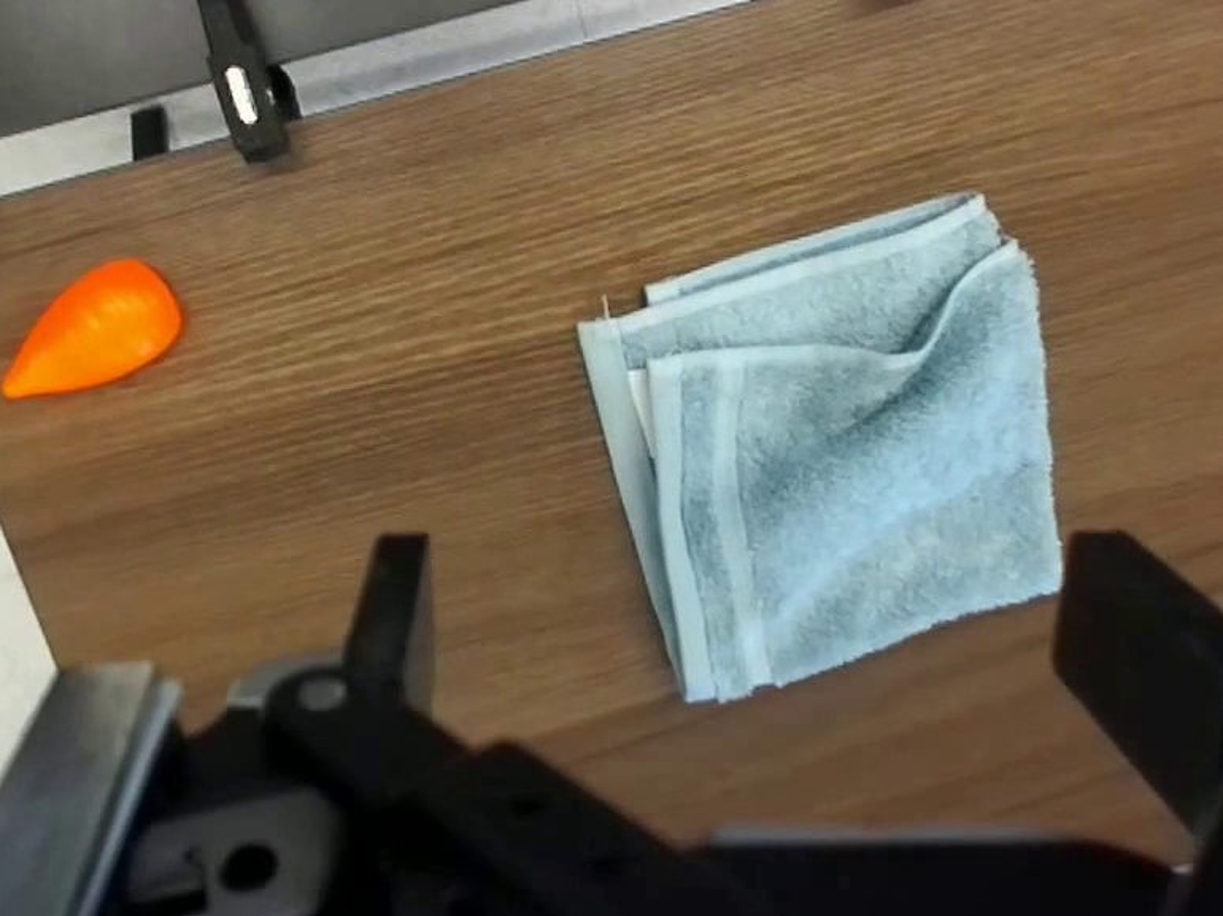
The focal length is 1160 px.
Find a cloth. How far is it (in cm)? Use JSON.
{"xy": [815, 378], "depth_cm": 50.0}
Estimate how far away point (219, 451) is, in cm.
48.2
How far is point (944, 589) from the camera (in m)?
0.53
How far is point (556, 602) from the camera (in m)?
0.52
